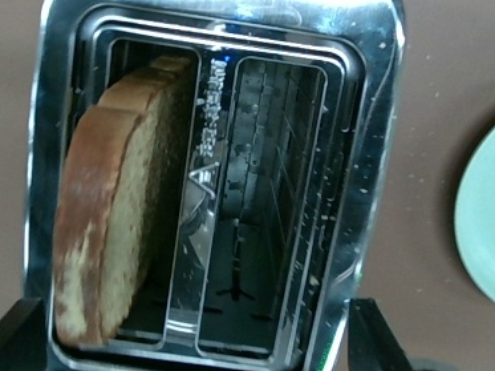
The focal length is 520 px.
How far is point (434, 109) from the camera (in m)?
0.40
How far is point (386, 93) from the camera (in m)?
0.21
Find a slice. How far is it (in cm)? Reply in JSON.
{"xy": [122, 174], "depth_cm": 18.2}
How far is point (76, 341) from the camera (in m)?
0.19
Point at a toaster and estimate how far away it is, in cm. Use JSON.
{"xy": [284, 12], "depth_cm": 20.1}
